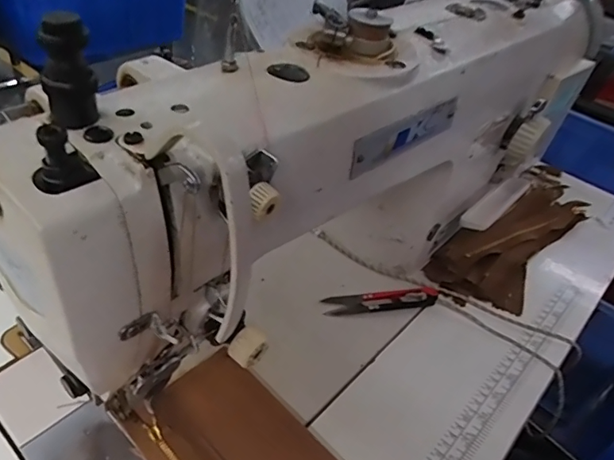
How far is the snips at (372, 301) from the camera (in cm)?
44.6
